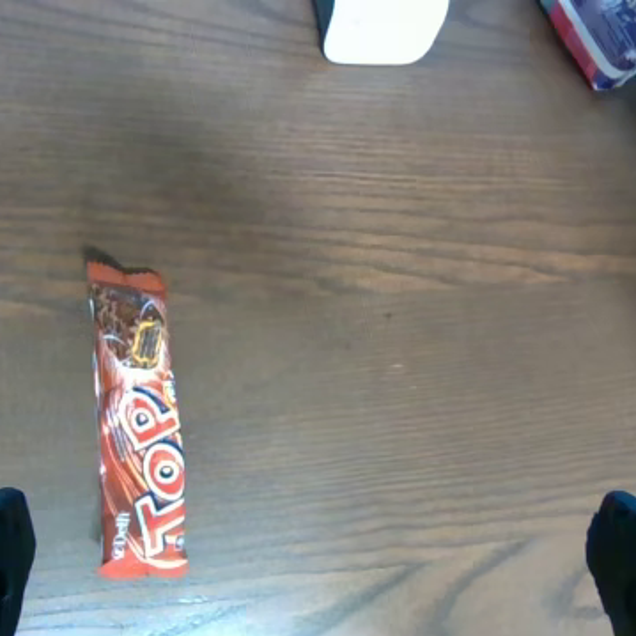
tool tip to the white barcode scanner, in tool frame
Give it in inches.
Right: 2.1 inches, then up: 3.0 inches, then forward: 15.8 inches
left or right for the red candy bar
Left
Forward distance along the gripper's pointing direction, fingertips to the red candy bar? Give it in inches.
Around 7.6 inches
